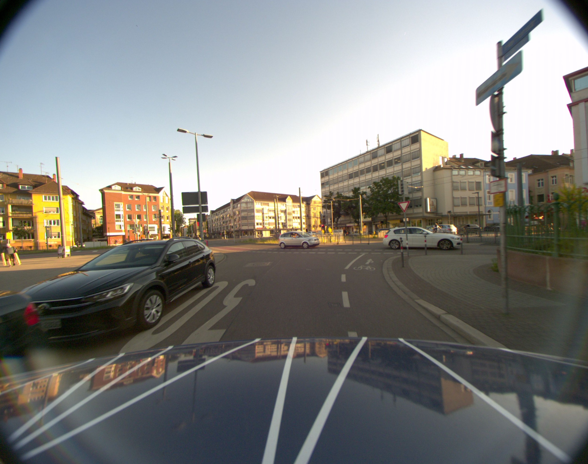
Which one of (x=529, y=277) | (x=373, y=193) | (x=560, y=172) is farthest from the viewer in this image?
(x=560, y=172)

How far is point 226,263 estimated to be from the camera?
1217cm

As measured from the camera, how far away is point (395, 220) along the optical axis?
4214 cm

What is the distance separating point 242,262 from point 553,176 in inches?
2772

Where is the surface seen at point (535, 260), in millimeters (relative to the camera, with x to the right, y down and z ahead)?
(5034, 549, 4332)

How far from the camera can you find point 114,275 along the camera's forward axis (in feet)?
12.5

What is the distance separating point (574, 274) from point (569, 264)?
0.92 feet

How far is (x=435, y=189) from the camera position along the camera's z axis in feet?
135

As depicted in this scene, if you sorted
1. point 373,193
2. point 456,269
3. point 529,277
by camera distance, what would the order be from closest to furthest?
point 529,277, point 456,269, point 373,193

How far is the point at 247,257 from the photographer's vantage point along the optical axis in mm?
14820

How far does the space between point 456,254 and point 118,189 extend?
271ft

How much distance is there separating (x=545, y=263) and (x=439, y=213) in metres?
44.1

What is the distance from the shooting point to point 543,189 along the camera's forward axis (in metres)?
47.7

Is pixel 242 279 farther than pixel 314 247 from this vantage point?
No

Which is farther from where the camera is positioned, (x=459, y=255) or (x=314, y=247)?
(x=314, y=247)

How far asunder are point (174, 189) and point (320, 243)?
87.1ft

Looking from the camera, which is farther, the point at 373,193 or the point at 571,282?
the point at 373,193

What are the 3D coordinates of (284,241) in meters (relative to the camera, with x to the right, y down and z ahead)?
(-0.95, 0.68, 18.50)

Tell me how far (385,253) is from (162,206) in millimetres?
80825

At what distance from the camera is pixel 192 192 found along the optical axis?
14.6m

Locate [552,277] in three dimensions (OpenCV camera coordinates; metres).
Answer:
(4.86, 0.82, 3.90)

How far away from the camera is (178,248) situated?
4998 mm

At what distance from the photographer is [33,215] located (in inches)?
2078
